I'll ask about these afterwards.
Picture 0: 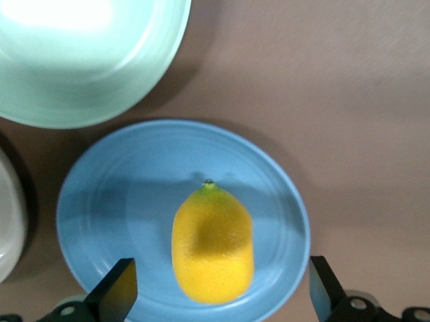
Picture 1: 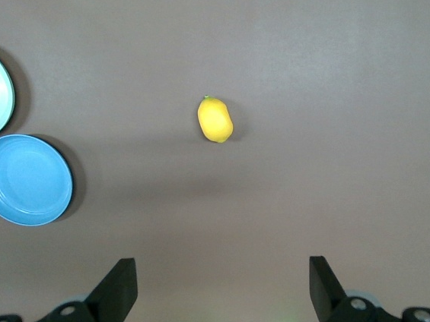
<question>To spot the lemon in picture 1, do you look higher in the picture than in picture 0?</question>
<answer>Yes.</answer>
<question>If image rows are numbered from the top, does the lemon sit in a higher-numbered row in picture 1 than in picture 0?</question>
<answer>No.</answer>
